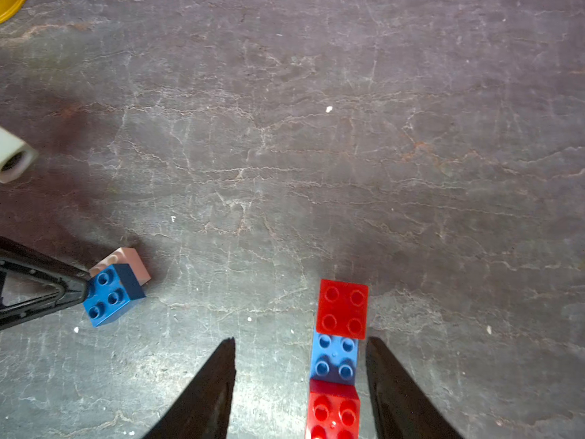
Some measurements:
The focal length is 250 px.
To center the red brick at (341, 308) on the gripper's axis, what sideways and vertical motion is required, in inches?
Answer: Move 1.1 in right and 1.4 in down.
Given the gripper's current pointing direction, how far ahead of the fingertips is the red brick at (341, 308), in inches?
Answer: I'd say 2.2 in.
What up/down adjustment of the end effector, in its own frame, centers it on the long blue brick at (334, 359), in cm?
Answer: The gripper should go 7.4 cm down.
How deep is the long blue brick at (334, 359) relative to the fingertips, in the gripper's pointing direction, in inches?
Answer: About 2.0 in.
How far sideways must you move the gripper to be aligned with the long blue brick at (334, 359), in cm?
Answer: My estimate is 2.5 cm right.
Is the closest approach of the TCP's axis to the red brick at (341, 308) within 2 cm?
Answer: no
